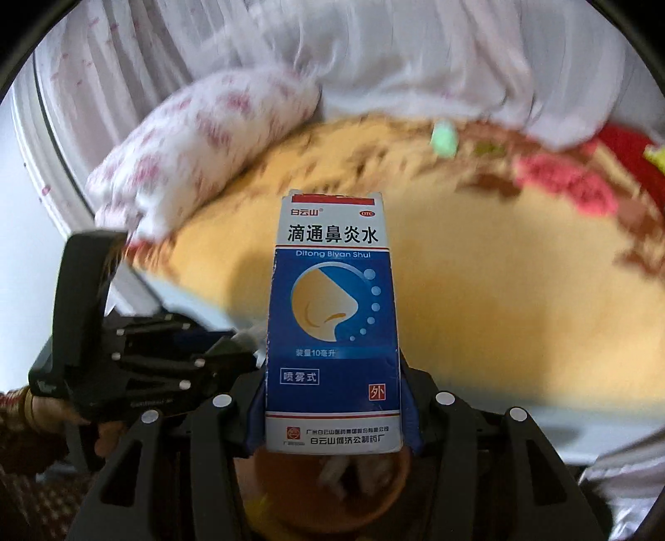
What's the camera depth reading for point x=325, y=174? Tell me briefly.

Somewhere near 405 mm.

What's the camera depth reading for point x=160, y=368? Tell me briefly.

Somewhere near 123 mm.

What's the camera depth reading for point x=251, y=101? Tell me briefly.

Somewhere near 448 mm.

What's the camera depth reading for point x=408, y=75? Tell me briefly.

Somewhere near 463 mm.

What's the camera depth reading for point x=412, y=314? Tell me briefly.

Somewhere near 172 mm.

